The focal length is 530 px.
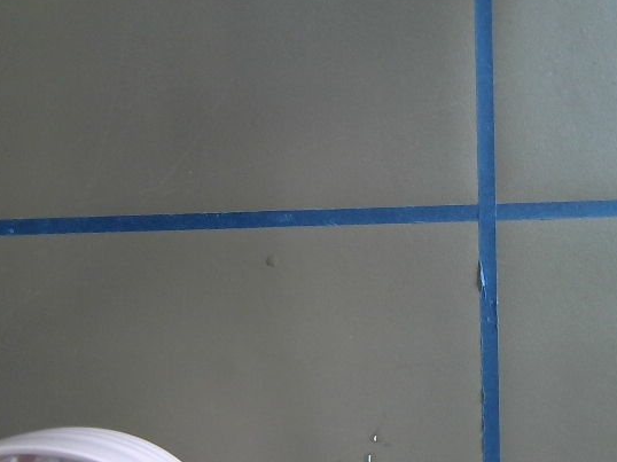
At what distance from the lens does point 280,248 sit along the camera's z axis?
0.32 meters

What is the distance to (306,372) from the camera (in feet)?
1.06

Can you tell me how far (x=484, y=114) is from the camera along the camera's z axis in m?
0.31

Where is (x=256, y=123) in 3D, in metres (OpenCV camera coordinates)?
(-0.031, -0.065, 0.317)

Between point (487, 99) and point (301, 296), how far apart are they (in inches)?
6.37

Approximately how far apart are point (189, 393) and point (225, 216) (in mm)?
111

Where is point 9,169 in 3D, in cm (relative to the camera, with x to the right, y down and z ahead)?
(-18.2, -3.8, 32.2)

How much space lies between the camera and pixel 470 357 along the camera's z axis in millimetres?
320

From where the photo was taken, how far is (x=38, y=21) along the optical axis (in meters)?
0.32

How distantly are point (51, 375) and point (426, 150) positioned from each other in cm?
26.6

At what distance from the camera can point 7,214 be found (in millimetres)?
323

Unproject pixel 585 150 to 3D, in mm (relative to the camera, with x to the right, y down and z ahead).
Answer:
(164, -48, 314)

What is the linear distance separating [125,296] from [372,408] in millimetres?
164

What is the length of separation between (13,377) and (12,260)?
72 mm

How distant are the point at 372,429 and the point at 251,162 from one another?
0.18 metres

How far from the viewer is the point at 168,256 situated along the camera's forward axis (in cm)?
32.2

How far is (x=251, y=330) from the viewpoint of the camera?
1.057 feet

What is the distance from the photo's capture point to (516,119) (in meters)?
0.31
